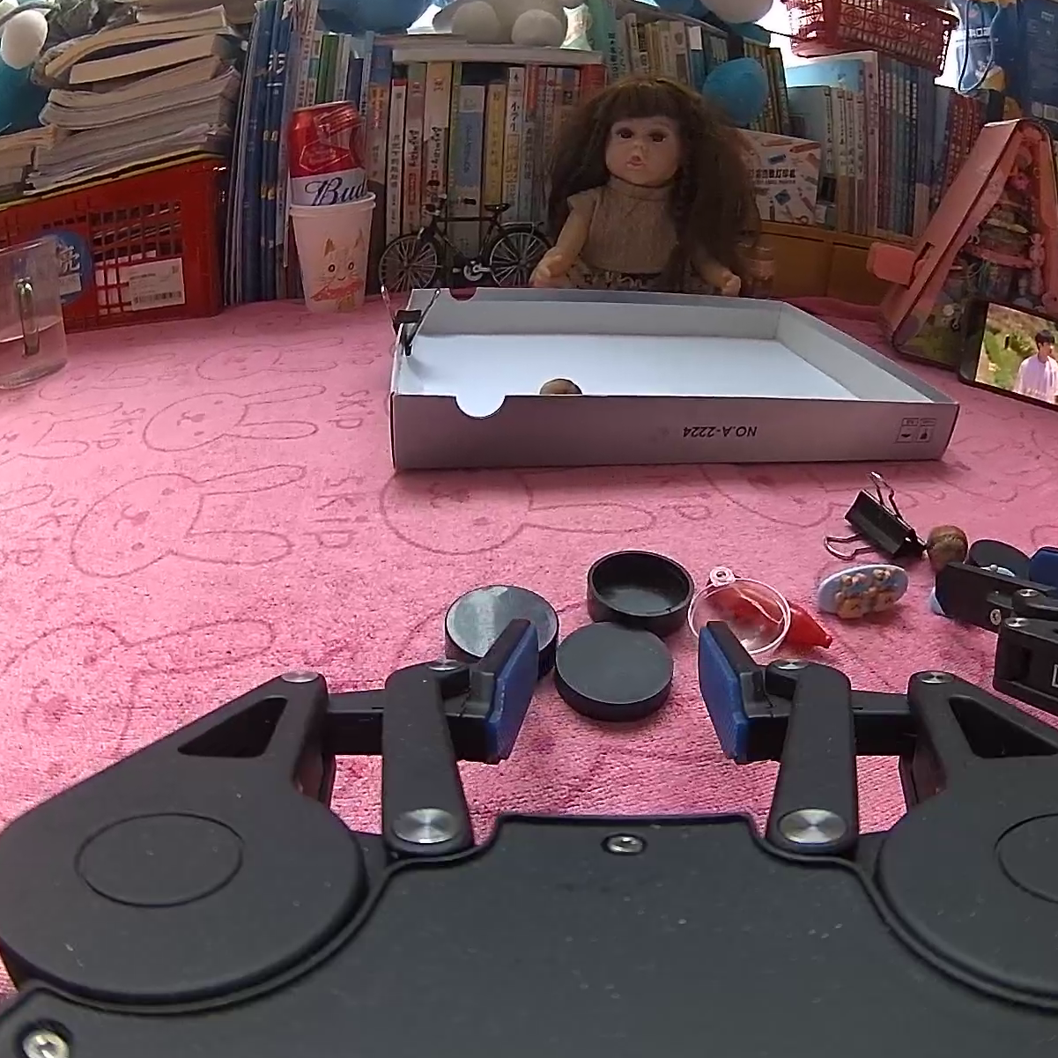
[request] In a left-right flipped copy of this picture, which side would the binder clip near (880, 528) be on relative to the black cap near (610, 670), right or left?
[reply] left
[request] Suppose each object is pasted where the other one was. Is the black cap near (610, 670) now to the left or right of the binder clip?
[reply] right
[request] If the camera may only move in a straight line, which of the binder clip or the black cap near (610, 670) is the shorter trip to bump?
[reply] the black cap
